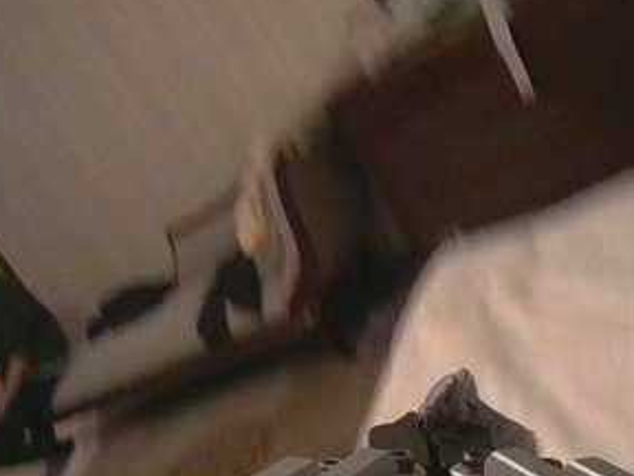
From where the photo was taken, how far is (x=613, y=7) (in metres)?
2.720

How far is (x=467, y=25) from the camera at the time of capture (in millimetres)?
2879

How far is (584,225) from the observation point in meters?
1.458

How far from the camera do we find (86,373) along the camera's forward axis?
12.339 ft

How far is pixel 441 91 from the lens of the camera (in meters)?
3.005

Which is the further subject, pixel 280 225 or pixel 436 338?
pixel 280 225

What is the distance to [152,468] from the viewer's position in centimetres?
342.1

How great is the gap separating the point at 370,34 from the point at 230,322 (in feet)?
3.970

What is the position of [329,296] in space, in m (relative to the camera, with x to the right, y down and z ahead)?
(0.050, 0.220, 3.259)

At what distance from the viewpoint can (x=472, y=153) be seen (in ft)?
10.056

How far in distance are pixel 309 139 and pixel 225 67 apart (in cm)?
88.9

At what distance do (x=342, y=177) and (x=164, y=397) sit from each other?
4.715ft

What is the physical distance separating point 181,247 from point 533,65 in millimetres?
1949

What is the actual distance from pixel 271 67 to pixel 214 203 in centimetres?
73.1

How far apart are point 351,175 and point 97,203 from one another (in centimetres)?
139.3

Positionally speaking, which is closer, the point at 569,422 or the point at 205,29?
the point at 569,422

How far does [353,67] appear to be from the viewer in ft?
10.412

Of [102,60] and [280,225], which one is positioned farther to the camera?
[102,60]

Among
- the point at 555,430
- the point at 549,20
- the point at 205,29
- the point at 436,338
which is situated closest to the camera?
the point at 555,430

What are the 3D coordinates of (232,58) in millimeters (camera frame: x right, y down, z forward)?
(-358, -772, 3741)

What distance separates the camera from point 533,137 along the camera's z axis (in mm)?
2970

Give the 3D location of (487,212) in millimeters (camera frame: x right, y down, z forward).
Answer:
(630, -93, 3138)

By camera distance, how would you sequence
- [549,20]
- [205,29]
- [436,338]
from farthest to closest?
[205,29] → [549,20] → [436,338]
